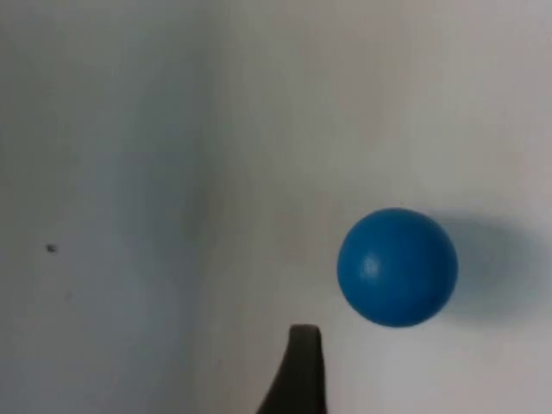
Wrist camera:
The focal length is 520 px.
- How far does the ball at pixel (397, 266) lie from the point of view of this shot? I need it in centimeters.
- 18.2 cm.
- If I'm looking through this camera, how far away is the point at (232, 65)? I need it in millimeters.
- 222 mm.
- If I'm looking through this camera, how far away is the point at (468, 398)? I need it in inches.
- 9.0 in.
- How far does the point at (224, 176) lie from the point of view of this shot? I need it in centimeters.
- 22.6 cm.
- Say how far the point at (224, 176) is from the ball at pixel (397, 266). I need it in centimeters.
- 8.5 cm.
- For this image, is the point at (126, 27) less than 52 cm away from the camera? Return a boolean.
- True
